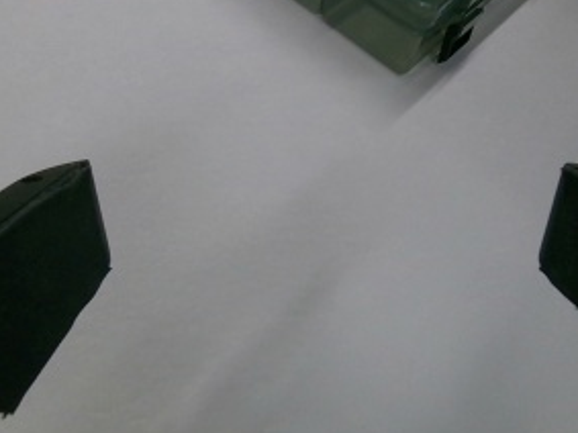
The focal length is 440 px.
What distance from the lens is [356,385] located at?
0.17 meters

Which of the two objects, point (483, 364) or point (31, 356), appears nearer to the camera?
point (31, 356)

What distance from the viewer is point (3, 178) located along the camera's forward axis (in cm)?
20.1

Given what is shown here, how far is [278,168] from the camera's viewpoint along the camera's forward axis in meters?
0.21

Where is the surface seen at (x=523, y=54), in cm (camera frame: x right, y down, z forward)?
(14.2, -9.8, 26.2)

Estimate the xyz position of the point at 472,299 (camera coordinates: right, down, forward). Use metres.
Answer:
(0.081, 0.036, 0.192)

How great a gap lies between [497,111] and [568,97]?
4.8 centimetres

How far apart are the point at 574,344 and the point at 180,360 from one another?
0.17 meters

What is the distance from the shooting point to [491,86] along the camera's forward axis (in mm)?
248

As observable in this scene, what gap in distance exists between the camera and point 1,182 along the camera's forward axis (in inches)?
7.89

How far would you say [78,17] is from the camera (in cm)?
25.1

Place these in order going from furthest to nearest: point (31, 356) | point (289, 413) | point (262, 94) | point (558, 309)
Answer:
point (262, 94) > point (558, 309) > point (289, 413) > point (31, 356)

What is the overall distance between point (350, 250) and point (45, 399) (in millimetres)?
132

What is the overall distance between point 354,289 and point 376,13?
0.14 metres

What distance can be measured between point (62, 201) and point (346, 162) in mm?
159

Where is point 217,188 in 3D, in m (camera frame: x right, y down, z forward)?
(-0.033, -0.013, 0.208)

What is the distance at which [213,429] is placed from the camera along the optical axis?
0.530 feet

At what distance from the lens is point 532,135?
0.23m

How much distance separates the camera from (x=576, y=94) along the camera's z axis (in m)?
0.25

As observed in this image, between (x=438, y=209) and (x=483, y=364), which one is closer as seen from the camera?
(x=483, y=364)

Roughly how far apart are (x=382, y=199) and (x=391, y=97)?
2.57 inches

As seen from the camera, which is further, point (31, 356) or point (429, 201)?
point (429, 201)

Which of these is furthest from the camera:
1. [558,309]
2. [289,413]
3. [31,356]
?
[558,309]
